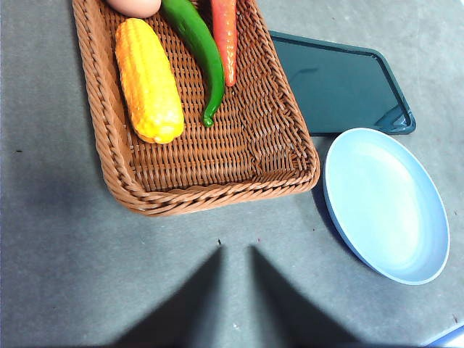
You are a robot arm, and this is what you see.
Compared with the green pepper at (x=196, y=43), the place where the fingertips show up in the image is lower.
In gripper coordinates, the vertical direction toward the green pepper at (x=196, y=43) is up.
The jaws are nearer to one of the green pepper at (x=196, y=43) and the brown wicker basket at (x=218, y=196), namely the brown wicker basket.
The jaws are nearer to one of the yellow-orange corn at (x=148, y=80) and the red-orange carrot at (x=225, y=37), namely the yellow-orange corn.
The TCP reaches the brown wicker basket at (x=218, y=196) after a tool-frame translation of 1.6 cm left, 3.8 cm down and 13.5 cm forward.
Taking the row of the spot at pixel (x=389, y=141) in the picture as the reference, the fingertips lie below it.
